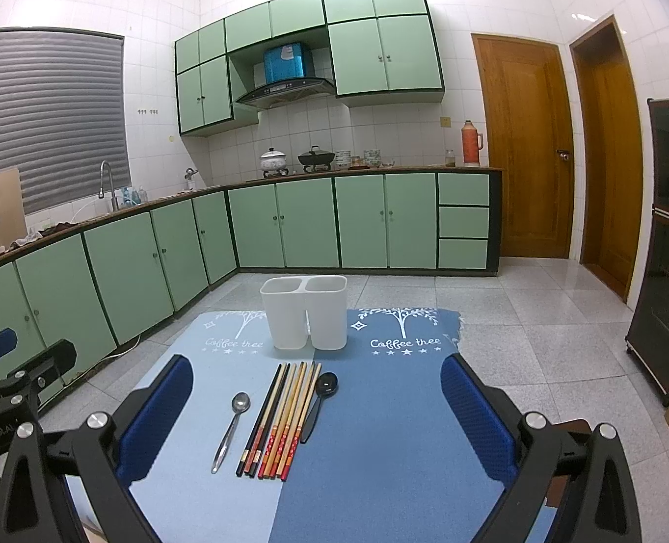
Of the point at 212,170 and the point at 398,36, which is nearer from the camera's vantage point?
the point at 398,36

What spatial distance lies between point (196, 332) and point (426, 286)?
1.653 meters

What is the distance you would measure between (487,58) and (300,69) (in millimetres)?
1612

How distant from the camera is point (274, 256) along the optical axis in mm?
2447

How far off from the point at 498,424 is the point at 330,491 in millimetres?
286

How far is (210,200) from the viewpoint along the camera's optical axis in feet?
7.138

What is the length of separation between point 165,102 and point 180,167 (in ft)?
2.175

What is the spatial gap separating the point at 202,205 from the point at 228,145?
104.0 cm

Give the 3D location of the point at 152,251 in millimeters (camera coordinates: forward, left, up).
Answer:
(1596, 1105, 123)

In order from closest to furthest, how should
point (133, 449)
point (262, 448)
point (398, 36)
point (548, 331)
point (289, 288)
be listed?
point (133, 449) < point (262, 448) < point (289, 288) < point (548, 331) < point (398, 36)

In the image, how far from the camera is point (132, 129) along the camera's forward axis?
6.011 ft

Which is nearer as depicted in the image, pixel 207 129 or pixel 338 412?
pixel 338 412

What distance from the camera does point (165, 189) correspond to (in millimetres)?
2280

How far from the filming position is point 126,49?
1.524 metres

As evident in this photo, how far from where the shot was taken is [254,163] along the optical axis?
274.0 centimetres

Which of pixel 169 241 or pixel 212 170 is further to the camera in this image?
pixel 212 170

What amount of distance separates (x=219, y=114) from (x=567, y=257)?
11.258 feet

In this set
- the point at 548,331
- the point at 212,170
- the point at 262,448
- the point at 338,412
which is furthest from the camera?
the point at 212,170

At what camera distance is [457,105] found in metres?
2.084

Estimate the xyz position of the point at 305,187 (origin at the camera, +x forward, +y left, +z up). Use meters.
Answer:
(2.159, 0.210, 0.620)

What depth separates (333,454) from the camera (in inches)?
12.71

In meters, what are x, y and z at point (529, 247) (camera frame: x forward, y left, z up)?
(2.327, -1.790, 0.221)

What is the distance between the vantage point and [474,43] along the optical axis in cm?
181.0
